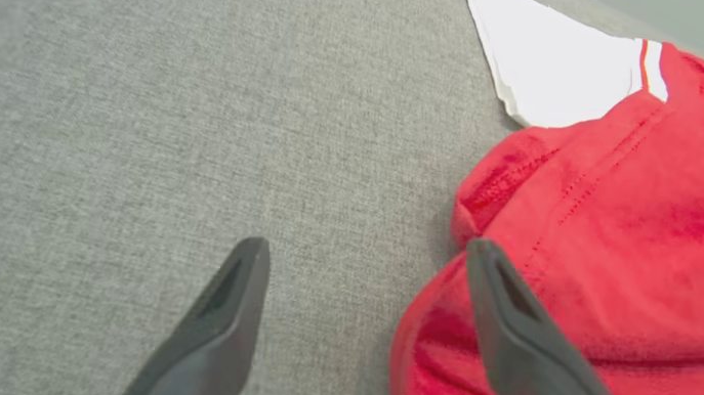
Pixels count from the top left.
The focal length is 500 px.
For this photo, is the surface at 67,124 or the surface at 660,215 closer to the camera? surface at 67,124
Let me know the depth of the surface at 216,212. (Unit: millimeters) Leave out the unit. 143
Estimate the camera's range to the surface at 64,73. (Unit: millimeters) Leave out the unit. 155
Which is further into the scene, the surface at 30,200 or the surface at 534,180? surface at 534,180
